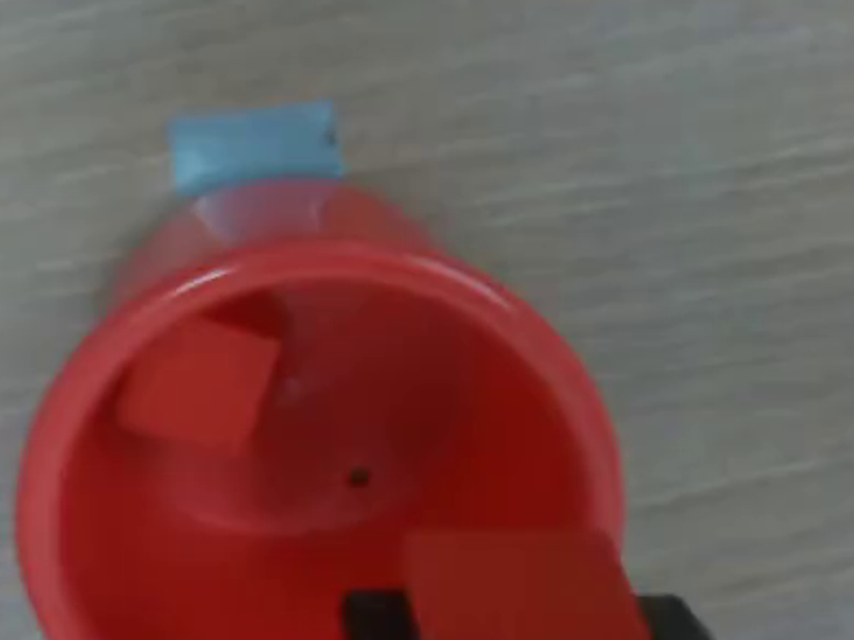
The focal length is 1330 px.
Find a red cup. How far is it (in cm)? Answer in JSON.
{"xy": [190, 562], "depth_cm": 26.7}
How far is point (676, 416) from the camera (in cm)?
28.9
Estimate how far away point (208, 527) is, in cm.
28.1
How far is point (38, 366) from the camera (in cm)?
27.9
